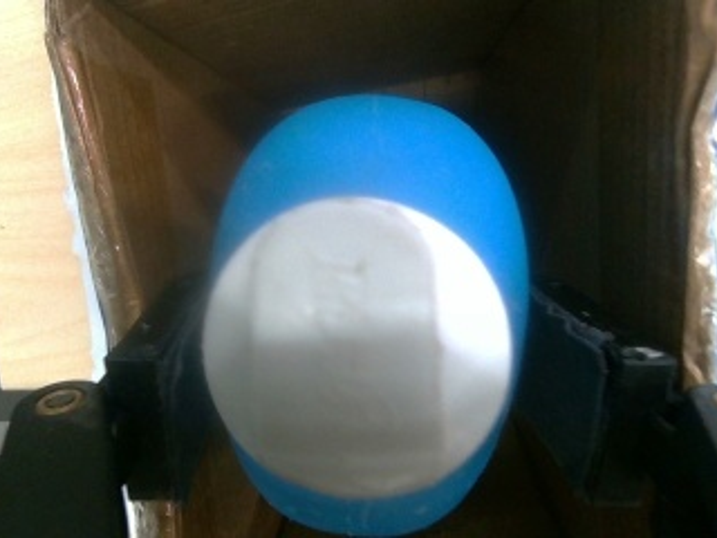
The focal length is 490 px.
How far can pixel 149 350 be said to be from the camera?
2.61 inches

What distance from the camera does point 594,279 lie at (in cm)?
9.0

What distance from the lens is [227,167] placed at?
0.136m

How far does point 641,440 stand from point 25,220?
1.049ft

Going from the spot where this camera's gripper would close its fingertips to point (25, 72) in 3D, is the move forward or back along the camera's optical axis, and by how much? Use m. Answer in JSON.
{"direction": "forward", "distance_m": 0.151}

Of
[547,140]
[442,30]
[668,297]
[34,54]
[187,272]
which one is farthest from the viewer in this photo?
[34,54]

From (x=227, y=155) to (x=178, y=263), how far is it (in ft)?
0.175

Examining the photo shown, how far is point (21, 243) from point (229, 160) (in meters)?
0.218

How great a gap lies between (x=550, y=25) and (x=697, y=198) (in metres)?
0.068

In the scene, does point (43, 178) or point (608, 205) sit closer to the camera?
point (608, 205)

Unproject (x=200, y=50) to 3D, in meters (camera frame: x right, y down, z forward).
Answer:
(-0.040, -0.056, 0.120)

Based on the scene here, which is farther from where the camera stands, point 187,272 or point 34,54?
point 34,54

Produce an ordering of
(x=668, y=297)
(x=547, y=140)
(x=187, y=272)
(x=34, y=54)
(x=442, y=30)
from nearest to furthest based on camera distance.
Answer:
(x=668, y=297)
(x=187, y=272)
(x=547, y=140)
(x=442, y=30)
(x=34, y=54)

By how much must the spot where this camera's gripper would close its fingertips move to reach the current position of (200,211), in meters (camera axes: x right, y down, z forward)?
(-0.038, -0.021, 0.001)

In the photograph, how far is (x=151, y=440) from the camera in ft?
0.224

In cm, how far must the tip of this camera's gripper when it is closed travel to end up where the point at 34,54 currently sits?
27.3

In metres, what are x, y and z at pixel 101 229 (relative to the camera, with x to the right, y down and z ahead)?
(-0.047, -0.007, 0.086)

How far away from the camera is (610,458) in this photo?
0.073 m

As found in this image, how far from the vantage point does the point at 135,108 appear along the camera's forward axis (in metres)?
0.096

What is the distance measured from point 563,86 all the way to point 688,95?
47mm

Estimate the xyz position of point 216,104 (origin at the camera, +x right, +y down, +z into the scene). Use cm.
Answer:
(-3.9, -4.4, 12.8)

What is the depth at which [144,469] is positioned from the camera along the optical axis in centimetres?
7.0

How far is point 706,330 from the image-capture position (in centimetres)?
6.7

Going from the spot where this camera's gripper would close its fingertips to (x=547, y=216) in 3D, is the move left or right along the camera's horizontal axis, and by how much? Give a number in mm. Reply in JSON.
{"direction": "right", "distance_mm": 46}

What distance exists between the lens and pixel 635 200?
88 millimetres

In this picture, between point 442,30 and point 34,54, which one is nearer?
point 442,30
